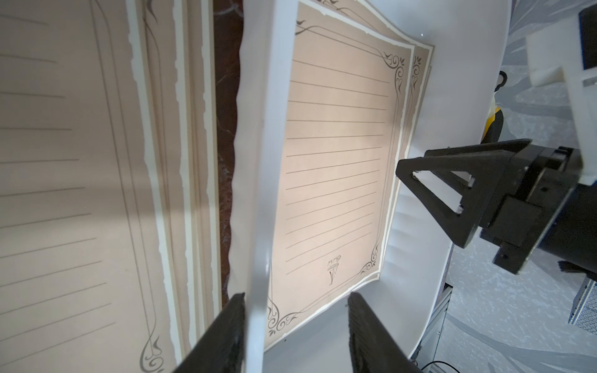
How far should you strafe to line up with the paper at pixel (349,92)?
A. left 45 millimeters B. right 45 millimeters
B
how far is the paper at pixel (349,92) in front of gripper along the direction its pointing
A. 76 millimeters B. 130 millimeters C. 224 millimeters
B
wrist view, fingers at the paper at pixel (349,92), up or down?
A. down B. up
B
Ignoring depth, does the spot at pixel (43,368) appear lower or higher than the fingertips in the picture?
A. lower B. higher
A
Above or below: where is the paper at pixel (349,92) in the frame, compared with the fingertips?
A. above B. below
A
